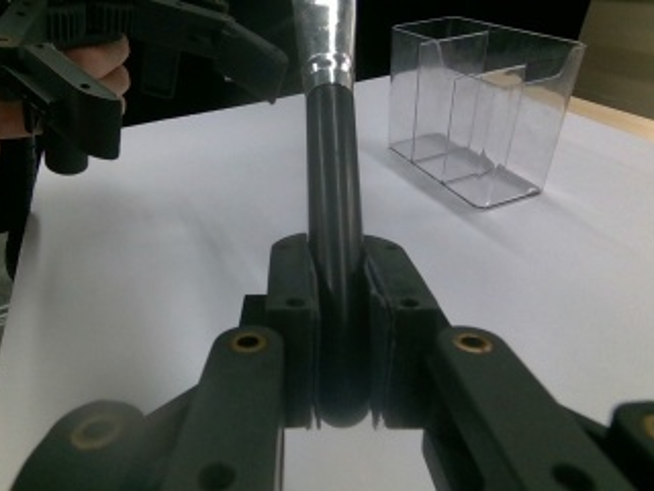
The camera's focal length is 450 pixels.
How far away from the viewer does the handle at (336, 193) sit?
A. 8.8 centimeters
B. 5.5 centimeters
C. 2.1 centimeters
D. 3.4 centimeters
A

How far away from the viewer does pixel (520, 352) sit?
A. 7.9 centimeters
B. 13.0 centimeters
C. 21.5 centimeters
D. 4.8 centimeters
C

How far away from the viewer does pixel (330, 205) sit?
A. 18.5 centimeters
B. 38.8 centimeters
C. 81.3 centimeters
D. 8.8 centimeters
D

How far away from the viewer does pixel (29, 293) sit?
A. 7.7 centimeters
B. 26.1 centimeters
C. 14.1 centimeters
B

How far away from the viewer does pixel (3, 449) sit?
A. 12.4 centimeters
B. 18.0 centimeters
B

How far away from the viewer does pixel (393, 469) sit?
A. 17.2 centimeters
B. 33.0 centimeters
A

